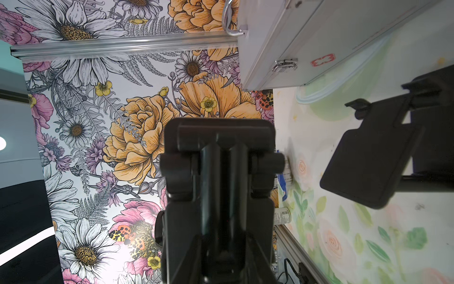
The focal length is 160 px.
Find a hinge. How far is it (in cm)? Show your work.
Location: (284, 65)
Edge pixels: (273, 66), (297, 64)
Size in the image = sqrt((297 - 273)^2 + (66 - 64)^2) = 24 px
True size ≈ 3.8 cm
Distance from the camera = focal length * true size / size in the image = 160 * 3.8 / 24 = 25.3 cm
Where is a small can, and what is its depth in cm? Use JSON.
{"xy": [282, 218], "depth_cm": 54.0}
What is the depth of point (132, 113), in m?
0.639
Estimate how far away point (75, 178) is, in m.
0.659
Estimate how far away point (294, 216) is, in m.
0.515
